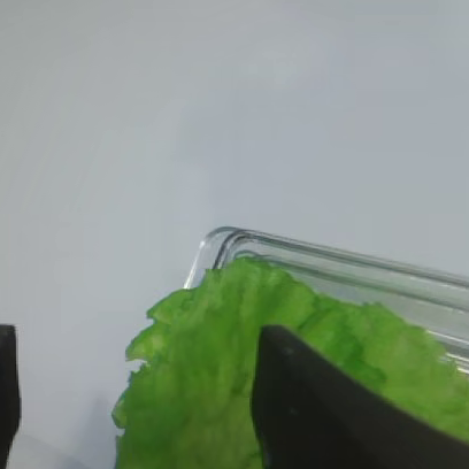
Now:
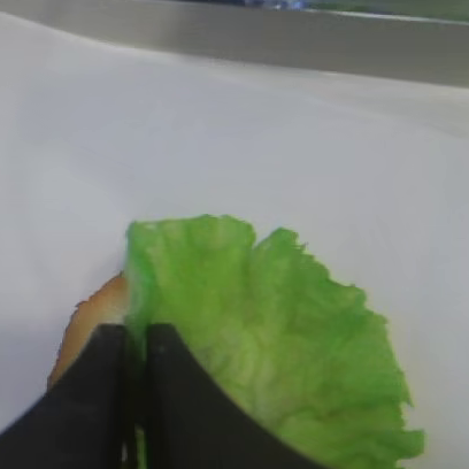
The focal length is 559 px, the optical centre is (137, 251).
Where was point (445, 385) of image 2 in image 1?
out of view
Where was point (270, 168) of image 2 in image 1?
out of view
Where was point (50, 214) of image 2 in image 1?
out of view
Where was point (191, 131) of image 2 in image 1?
out of view
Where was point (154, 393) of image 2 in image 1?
on the gripper
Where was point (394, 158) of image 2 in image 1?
out of view
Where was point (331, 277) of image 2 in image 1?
out of view
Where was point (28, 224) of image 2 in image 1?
out of view
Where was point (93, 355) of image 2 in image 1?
on the gripper
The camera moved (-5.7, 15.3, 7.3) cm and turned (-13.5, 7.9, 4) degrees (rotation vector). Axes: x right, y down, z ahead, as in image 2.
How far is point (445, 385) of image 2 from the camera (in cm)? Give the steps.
Match in image 1: out of view, so can't triangulate
Depth ≈ 16.5 cm
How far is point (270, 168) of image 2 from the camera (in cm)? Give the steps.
Match in image 1: out of view, so can't triangulate
Depth ≈ 19.3 cm
